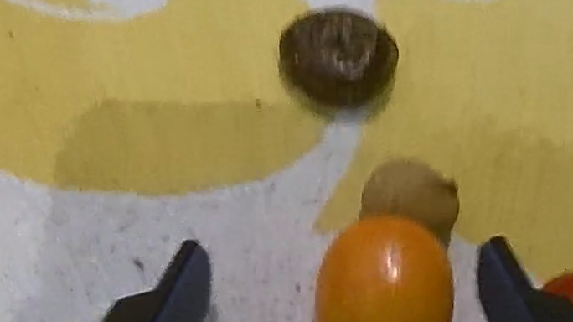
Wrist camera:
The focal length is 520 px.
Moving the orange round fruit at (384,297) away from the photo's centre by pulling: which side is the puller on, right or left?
right

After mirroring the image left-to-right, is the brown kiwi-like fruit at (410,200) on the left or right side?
left

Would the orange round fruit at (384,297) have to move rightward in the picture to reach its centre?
no

